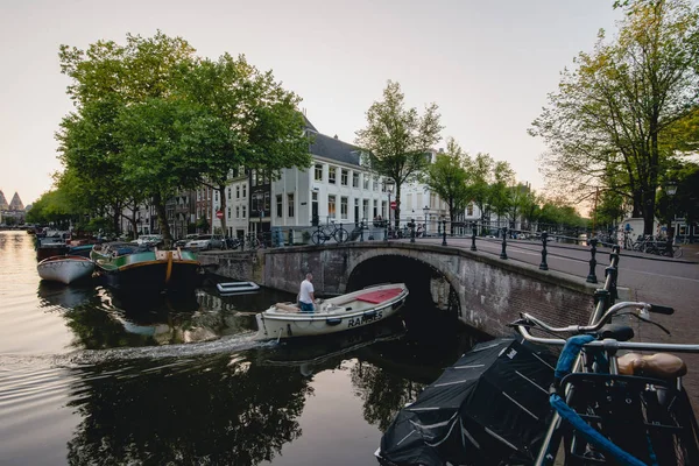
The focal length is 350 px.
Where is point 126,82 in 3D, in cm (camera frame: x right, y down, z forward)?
(-1696, -1147, 2623)

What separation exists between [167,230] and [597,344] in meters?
31.1

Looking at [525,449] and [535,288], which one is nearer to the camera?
[525,449]

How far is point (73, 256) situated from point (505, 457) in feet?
89.3

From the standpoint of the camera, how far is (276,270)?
2111 centimetres

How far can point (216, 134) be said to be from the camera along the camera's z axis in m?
21.6

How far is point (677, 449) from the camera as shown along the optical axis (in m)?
2.08

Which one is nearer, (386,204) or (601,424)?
(601,424)

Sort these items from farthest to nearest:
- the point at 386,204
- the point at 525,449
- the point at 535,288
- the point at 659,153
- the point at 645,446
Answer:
the point at 386,204
the point at 659,153
the point at 535,288
the point at 525,449
the point at 645,446

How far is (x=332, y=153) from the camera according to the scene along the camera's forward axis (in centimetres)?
3556

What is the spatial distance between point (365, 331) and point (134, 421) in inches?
315

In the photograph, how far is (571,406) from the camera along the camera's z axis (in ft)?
6.85

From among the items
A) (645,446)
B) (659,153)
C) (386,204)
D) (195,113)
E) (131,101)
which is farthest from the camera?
(386,204)

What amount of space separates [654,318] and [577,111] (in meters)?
17.2

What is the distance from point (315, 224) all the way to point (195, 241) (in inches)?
545

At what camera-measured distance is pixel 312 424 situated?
6766 millimetres

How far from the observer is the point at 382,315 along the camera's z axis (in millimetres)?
13539

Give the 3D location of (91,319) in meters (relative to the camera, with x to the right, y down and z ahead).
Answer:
(-10.50, 3.53, 14.05)

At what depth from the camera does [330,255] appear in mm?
18672

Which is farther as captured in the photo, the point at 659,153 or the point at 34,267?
the point at 34,267

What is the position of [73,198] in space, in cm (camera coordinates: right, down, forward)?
(-3772, -470, 4725)

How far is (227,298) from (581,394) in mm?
18529

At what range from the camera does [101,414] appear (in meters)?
6.82
